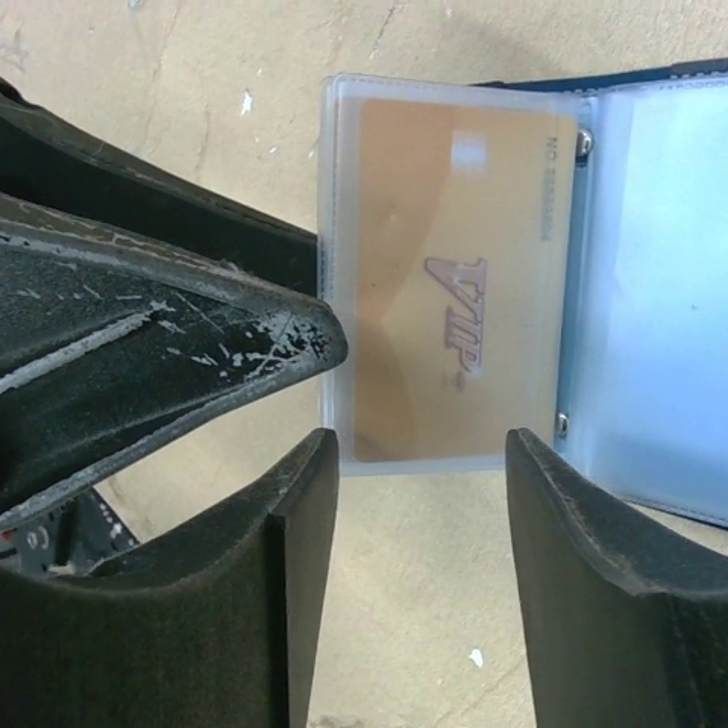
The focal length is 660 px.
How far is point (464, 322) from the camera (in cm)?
15.4
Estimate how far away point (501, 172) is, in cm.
14.9
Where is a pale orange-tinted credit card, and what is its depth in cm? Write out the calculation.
Location: (466, 170)
Edge pixels: (458, 105), (469, 455)
Apparent span = sqrt((469 - 458)^2 + (455 - 105)^2) = 350 px
Actual span ≈ 8.0 cm
Distance = focal length * actual span / apparent span = 660 * 8.0 / 350 = 15.1 cm
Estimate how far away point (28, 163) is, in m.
0.136
